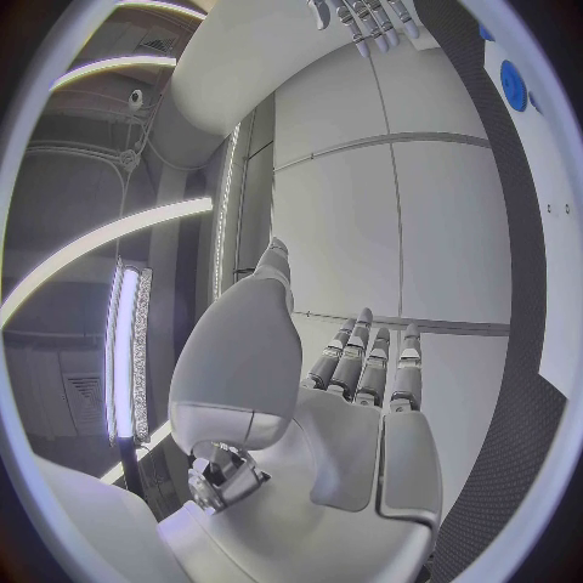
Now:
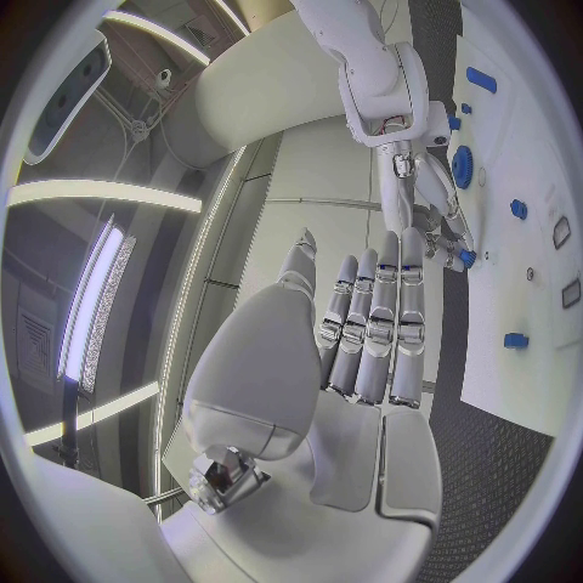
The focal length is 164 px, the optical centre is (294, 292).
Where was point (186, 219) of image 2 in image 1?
[201, 220]
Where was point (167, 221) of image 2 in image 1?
[183, 230]
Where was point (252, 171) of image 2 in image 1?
[253, 146]
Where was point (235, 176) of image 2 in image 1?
[237, 159]
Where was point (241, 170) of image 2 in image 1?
[241, 150]
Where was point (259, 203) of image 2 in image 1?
[269, 176]
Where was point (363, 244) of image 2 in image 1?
[393, 184]
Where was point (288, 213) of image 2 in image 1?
[302, 174]
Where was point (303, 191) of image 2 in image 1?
[312, 145]
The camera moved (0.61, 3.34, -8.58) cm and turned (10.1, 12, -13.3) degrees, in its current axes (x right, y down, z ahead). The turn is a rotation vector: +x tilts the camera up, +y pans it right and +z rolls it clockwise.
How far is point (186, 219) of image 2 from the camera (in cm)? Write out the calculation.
In image 1: (201, 220)
Lens distortion: too large to triangulate
Depth by eye: about 163.0 cm
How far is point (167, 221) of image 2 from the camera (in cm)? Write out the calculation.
In image 1: (183, 230)
Lens distortion: too large to triangulate
Depth by eye: about 147.3 cm
